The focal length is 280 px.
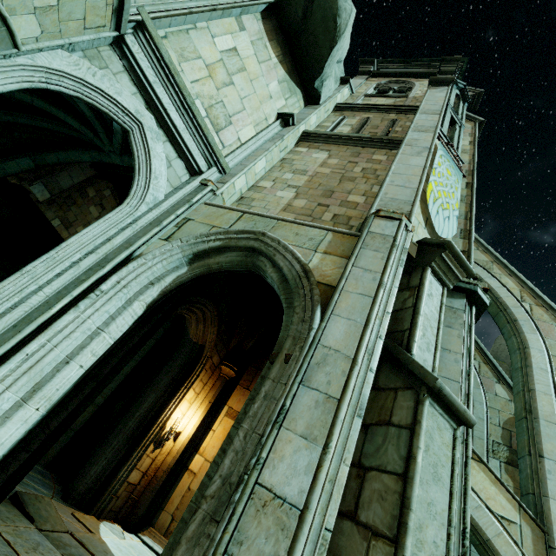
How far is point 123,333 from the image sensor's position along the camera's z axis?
456 cm

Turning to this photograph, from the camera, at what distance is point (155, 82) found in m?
5.76

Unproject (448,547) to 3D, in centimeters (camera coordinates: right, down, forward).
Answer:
(153, 242, 249)

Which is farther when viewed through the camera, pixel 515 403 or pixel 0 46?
pixel 515 403

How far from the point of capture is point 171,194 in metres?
6.09

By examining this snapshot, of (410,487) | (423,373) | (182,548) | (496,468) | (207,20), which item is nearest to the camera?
(182,548)

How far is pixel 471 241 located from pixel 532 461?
18.6 ft

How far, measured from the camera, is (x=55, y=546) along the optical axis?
13.3 ft

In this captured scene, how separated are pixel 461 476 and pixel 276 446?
2.55m

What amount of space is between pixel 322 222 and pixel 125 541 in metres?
8.09

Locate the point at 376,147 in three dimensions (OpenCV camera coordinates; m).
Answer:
(3.08, -4.08, 8.67)

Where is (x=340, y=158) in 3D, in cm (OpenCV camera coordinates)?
(190, -361, 841)

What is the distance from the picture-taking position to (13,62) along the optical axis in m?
4.10

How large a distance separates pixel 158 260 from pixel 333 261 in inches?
118

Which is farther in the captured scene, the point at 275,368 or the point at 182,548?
the point at 275,368

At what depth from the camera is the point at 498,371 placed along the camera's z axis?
41.0 feet

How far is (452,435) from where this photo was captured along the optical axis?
3098 mm

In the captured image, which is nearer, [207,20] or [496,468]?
[207,20]

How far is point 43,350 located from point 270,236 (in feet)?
11.9

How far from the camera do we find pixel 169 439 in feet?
25.7

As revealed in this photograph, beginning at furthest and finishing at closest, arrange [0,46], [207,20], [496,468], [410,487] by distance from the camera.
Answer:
[496,468] → [207,20] → [0,46] → [410,487]

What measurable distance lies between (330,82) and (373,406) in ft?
39.0

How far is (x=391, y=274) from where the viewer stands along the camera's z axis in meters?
4.15
